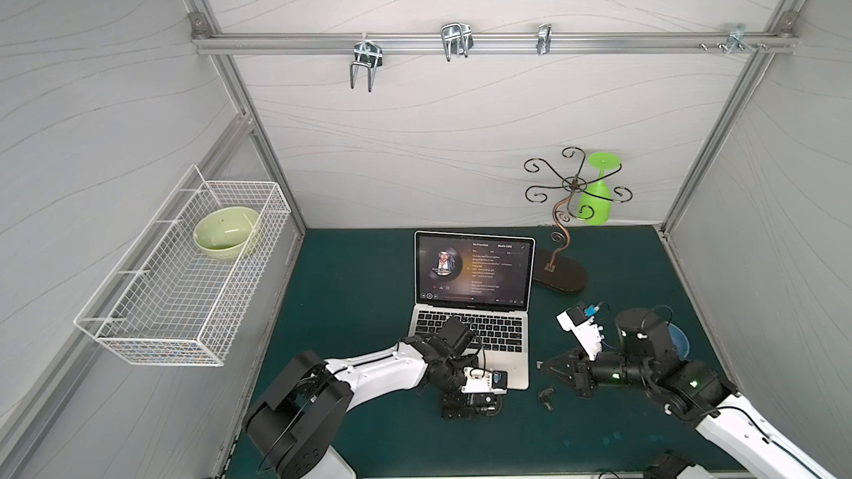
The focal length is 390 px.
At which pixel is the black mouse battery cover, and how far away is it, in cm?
(544, 394), 89.5 cm
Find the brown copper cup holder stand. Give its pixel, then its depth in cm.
(570, 191), 88.4 cm
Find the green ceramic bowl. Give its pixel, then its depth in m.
(223, 233), 0.749 m
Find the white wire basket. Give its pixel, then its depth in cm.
(215, 242), 72.0 cm
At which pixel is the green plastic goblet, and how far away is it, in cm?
(597, 197), 85.8 cm
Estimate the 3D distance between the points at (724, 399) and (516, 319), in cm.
55.4
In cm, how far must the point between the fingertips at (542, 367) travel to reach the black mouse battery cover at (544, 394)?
21.5
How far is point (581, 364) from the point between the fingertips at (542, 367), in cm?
11.0
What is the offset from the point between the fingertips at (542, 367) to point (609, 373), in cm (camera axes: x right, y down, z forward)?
9.0, -1.6, -9.4
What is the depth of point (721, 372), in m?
0.943
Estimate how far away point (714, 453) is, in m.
0.510
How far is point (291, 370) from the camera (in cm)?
48.2
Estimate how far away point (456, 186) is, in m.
1.159
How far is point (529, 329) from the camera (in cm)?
100.0
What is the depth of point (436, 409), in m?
0.791
